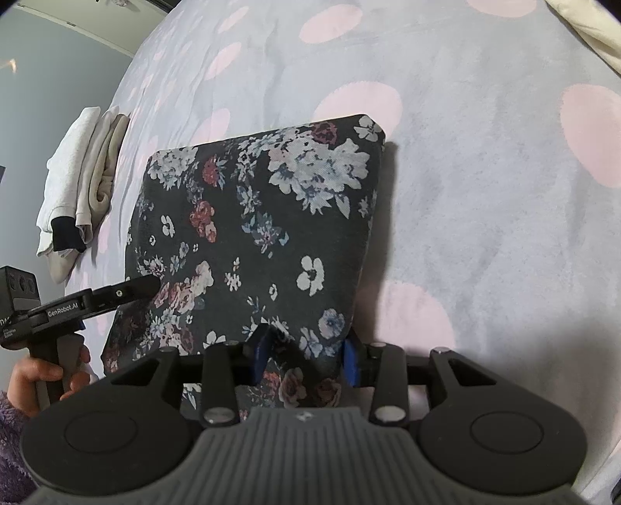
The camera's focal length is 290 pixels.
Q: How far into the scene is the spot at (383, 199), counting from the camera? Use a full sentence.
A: The spot at (383, 199) appears at a camera distance of 15.5 cm.
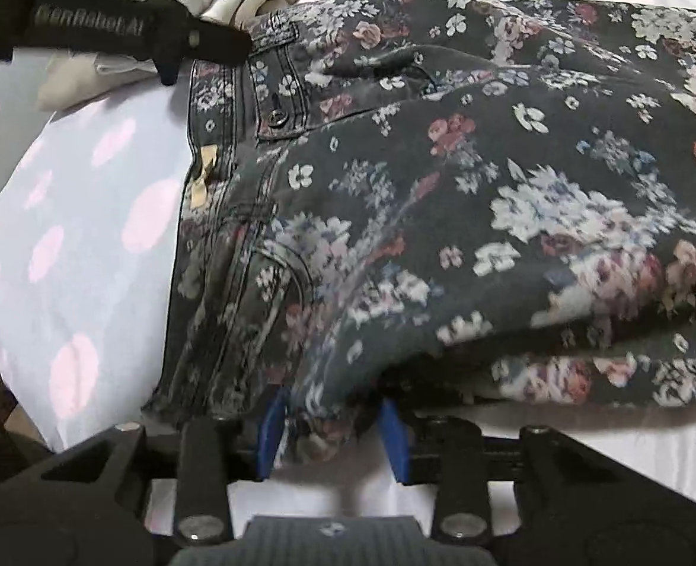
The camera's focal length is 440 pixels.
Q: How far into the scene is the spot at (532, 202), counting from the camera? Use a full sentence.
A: The spot at (532, 202) appears at a camera distance of 16.6 cm.
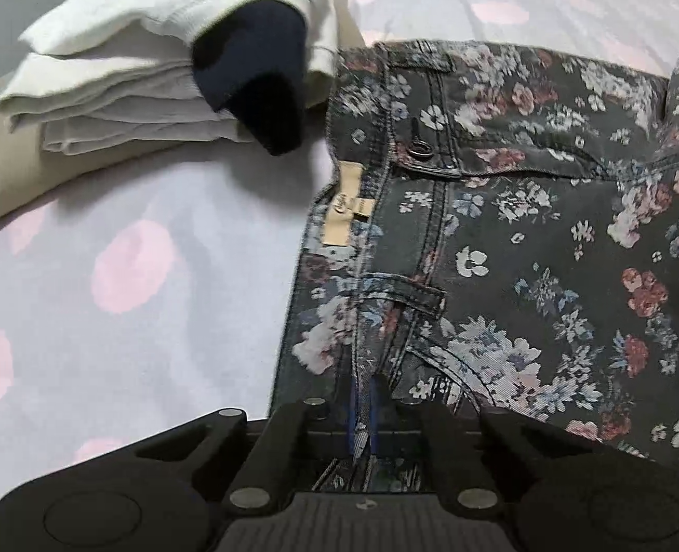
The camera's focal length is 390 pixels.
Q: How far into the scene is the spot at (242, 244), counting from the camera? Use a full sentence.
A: The spot at (242, 244) appears at a camera distance of 19.1 cm.
